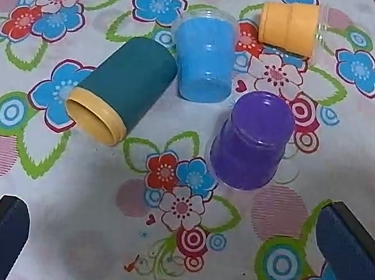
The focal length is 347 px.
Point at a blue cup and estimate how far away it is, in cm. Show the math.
Location: (204, 60)
Endpoints: (176, 54), (236, 54)
Size in pixels = 236 - 176 = 60 px
Real size ~ 6.1 cm
Depth = focal length * real size / size in pixels = 347 * 6.1 / 60 = 35.3 cm
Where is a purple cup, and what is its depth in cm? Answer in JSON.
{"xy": [252, 142], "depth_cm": 26.1}
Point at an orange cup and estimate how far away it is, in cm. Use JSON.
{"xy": [290, 29], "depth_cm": 38.4}
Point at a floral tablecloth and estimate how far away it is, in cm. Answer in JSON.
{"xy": [111, 259], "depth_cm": 27.3}
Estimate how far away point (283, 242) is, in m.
0.28
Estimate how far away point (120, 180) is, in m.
0.32
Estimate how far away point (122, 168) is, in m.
0.33
